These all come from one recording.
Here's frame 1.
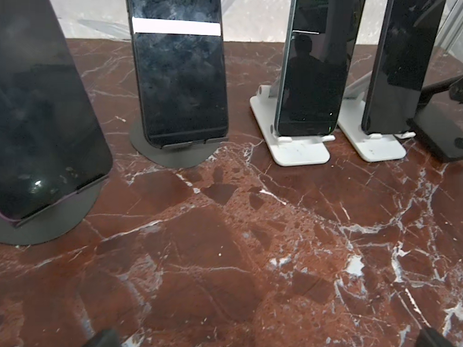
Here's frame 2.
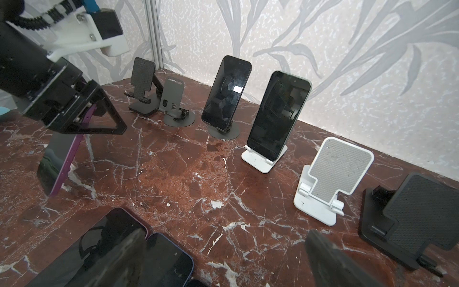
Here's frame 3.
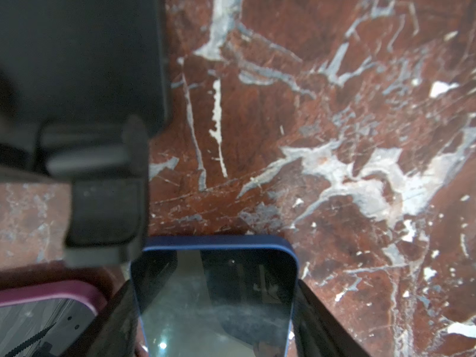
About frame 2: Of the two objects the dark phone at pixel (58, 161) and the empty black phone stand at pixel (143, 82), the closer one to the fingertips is the dark phone.
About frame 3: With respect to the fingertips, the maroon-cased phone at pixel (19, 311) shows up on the left side of the frame.
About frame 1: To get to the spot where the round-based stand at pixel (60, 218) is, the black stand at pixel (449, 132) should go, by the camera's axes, 404 mm to the left, 82 mm down and 207 mm back.
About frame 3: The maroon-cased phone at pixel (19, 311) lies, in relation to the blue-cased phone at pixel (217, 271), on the left side of it in the image.
